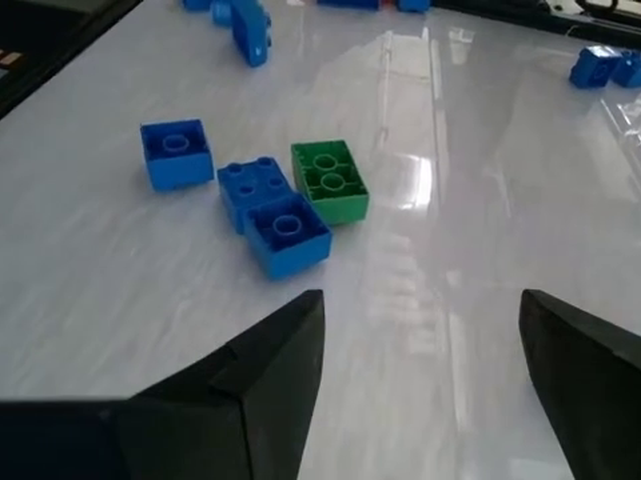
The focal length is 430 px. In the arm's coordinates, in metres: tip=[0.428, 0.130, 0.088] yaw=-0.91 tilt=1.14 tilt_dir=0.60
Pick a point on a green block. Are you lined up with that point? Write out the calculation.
Green block: at (327, 179)
Where the gripper would land if lowered straight down: (368, 436)
Gap right in the picture ≈ -0.029 m
Gap up in the picture ≈ 0.123 m
Picture right, in the arm's axes = (cos(yaw), sin(yaw)) = (cos(-0.91), sin(-0.91)) = (0.614, -0.790)
Picture up, in the arm's axes = (-sin(yaw), cos(yaw)) = (0.790, 0.614)
Move = gap right × picture right + gap up × picture up = -0.029 × (0.614, -0.790) + 0.123 × (0.790, 0.614) = (0.079, 0.098) m
Target = tip + move = (0.428, 0.130) + (0.079, 0.098) = (0.507, 0.228) m
Length of the move = √(0.079² + 0.098²) = 0.126 m
Lined up (within 0.02 m)? 0.126 ≥ 0.02, so no
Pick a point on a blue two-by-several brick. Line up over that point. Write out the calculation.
Blue two-by-several brick: at (253, 182)
Where the gripper would land if lowered straight down: (368, 436)
Gap right in the picture ≈ -0.066 m
Gap up in the picture ≈ 0.112 m
Picture right, in the arm's axes = (cos(yaw), sin(yaw)) = (cos(-0.91), sin(-0.91)) = (0.614, -0.790)
Picture up, in the arm's axes = (-sin(yaw), cos(yaw)) = (0.790, 0.614)
Move = gap right × picture right + gap up × picture up = -0.066 × (0.614, -0.790) + 0.112 × (0.790, 0.614) = (0.048, 0.121) m
Target = tip + move = (0.428, 0.130) + (0.048, 0.121) = (0.476, 0.251) m
Length of the move = √(0.048² + 0.121²) = 0.130 m
Lined up to begin with (within 0.02 m)? 0.130 ≥ 0.02, so no
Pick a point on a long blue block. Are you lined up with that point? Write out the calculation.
Long blue block: at (250, 19)
Where the gripper would land if lowered straight down: (368, 436)
Gap right in the picture ≈ -0.100 m
Gap up in the picture ≈ 0.271 m
Picture right, in the arm's axes = (cos(yaw), sin(yaw)) = (cos(-0.91), sin(-0.91)) = (0.614, -0.790)
Picture up, in the arm's axes = (-sin(yaw), cos(yaw)) = (0.790, 0.614)
Move = gap right × picture right + gap up × picture up = -0.100 × (0.614, -0.790) + 0.271 × (0.790, 0.614) = (0.153, 0.245) m
Target = tip + move = (0.428, 0.130) + (0.153, 0.245) = (0.581, 0.375) m
Length of the move = √(0.153² + 0.245²) = 0.289 m
Lined up (within 0.02 m)? 0.289 ≥ 0.02, so no
